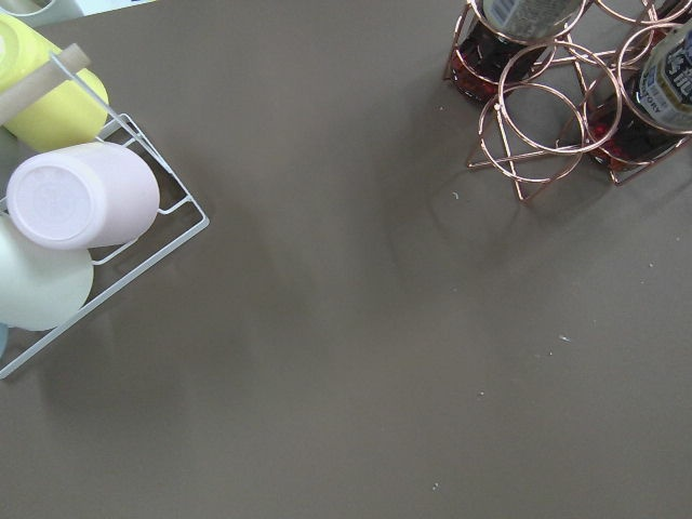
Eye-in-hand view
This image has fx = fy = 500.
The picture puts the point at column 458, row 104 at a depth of 47.0 cm.
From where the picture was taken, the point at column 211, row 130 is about 46.5 cm away.
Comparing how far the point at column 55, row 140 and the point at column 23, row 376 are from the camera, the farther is the point at column 23, row 376.
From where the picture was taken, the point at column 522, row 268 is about 44.1 cm away.
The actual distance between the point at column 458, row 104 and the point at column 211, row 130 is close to 23.1 cm.
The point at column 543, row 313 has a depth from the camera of 43.3 cm.
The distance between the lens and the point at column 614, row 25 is 48.3 cm.
